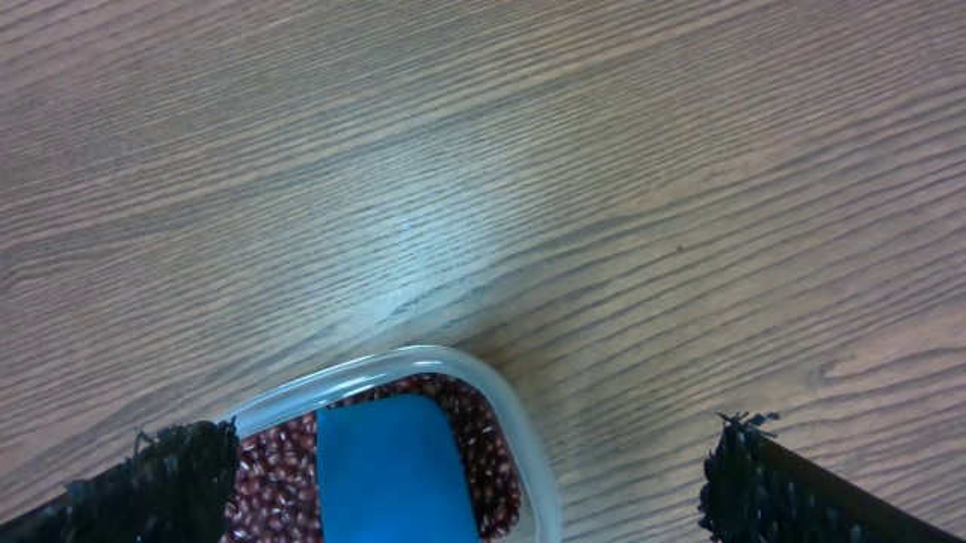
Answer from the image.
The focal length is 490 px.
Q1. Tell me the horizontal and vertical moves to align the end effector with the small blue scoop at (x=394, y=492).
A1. 2.8 cm left, then 6.2 cm down.

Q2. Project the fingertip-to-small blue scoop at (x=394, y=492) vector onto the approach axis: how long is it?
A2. 4.3 cm.

